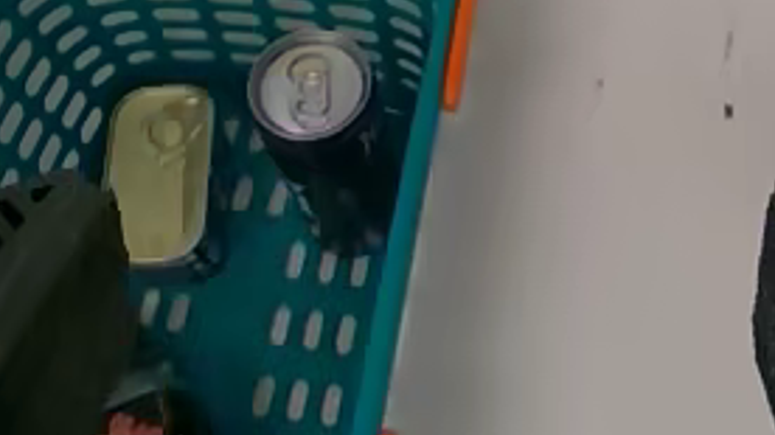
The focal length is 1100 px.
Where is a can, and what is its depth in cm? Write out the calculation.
Location: (313, 85)
Endpoints: (270, 153), (380, 130)
Apparent span = √((380 - 270)² + (153 - 130)²) = 112 px
Real span ≈ 4.9 cm
Distance from the camera = focal length × real span / apparent span = 1100 × 4.9 / 112 = 48.1 cm
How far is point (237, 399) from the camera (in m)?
0.569
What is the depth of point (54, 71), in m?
0.585
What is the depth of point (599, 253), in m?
0.457
